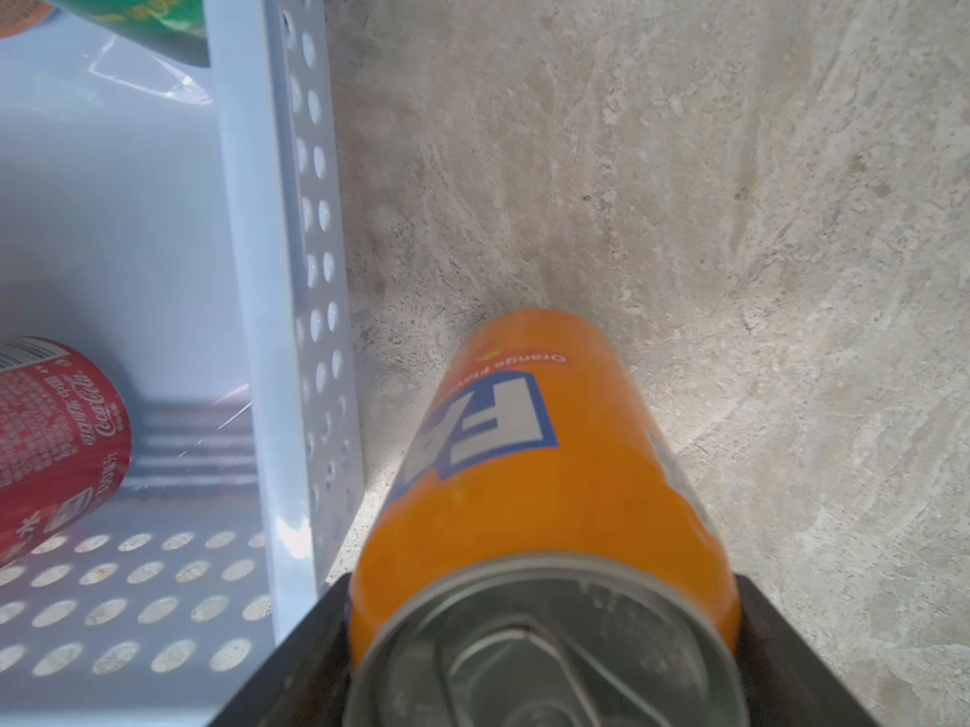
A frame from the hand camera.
- what's the in-plane offset to the basket seen at 268,229 from the tool tip's line
(Unit: cm)
= 5.4 to the left, then 5.9 up
- I need the approach-axis distance from the fingertips to the basket seen at 268,229. (Unit: cm) Digits only.
= 3.0
- Determine how far the end effector tips are from the orange can seen at 542,458. (Unit: cm) Digits only.
= 2.9
